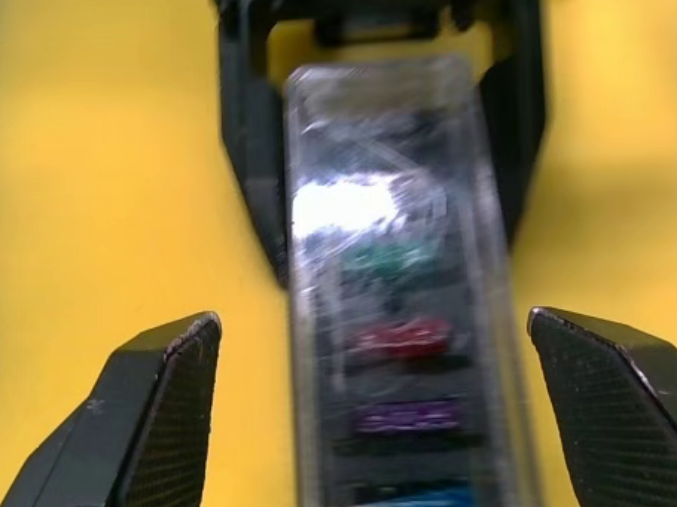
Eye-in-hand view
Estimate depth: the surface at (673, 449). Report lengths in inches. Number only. 2.5
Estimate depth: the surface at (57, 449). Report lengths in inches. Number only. 2.4
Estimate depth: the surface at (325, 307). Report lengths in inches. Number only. 5.0
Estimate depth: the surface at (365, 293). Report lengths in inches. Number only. 5.0
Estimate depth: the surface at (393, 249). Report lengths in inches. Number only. 5.1
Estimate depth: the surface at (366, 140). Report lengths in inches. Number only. 5.5
